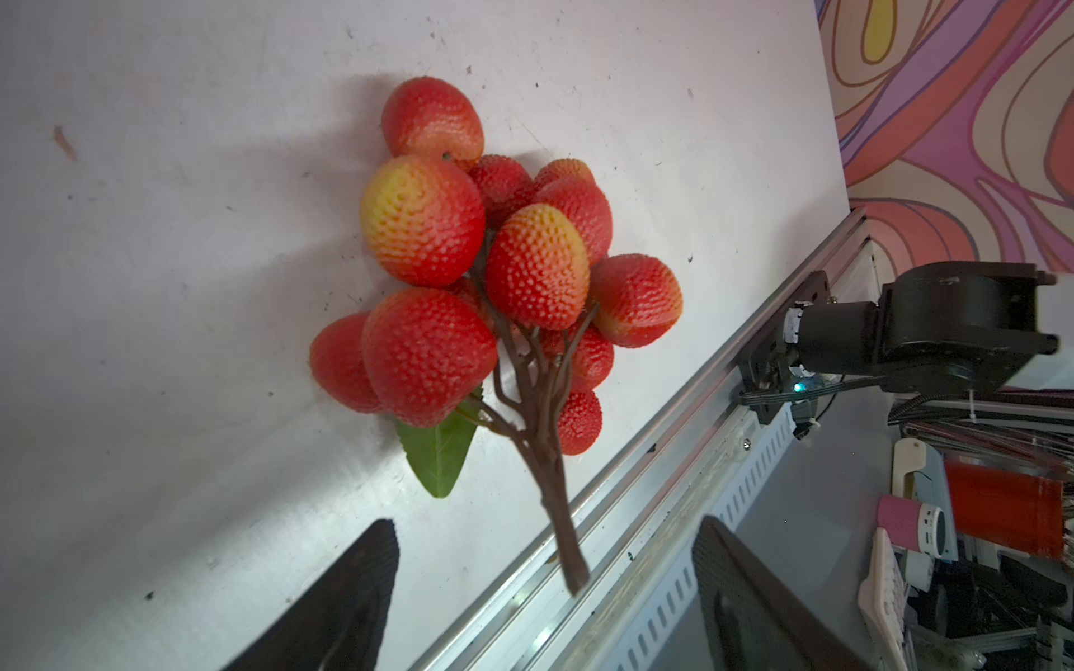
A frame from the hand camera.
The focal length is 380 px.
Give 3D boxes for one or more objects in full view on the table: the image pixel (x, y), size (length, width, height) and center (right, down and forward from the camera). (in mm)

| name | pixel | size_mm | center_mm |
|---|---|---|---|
| red lychee bunch | [601, 274] | [123, 119, 81] | [-11, -22, 151] |

